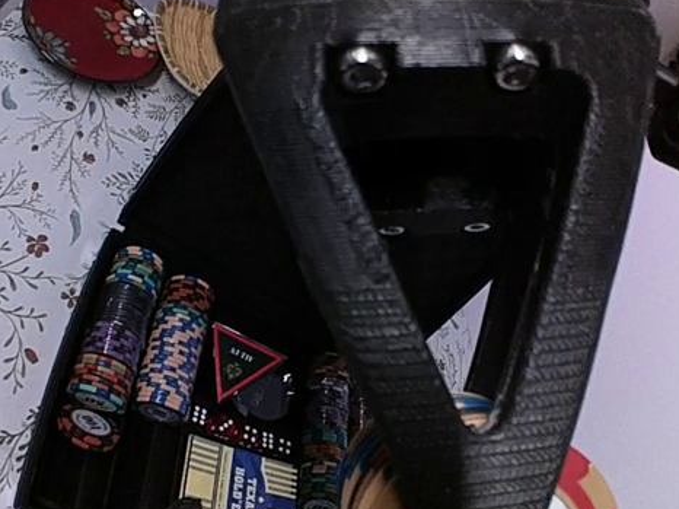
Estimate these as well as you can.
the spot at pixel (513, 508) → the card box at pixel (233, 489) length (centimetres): 29.9
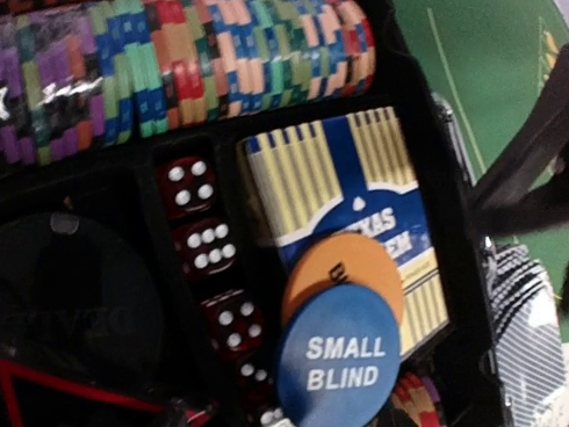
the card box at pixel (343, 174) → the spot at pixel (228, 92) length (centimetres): 4.6
